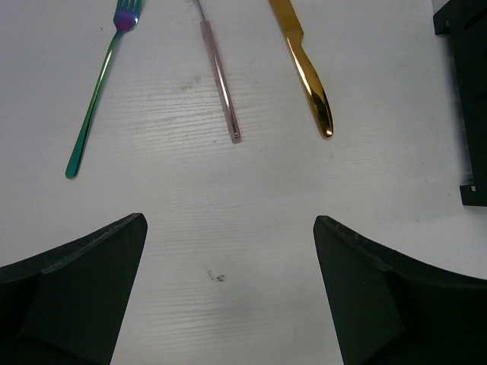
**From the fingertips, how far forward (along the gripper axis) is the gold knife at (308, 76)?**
Approx. 179 mm.

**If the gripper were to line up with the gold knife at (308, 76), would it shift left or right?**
Hmm, right.

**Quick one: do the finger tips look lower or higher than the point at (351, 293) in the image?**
In the image, the finger tips appear higher than the point at (351, 293).

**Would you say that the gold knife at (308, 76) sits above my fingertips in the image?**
Yes.

